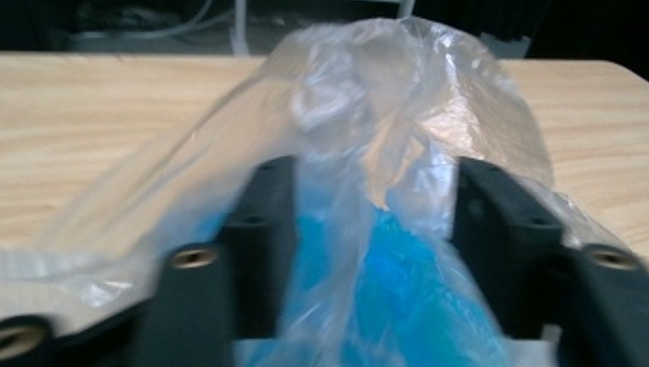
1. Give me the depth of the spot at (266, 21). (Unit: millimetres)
The depth is 1963 mm.
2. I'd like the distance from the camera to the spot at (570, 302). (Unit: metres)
That's 0.063 m.
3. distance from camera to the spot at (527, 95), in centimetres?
Depth: 41.5 cm.
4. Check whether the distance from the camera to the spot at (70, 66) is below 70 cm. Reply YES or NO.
YES
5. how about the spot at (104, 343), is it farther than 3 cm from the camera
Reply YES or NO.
YES
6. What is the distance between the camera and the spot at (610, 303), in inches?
Approximately 2.1 in.
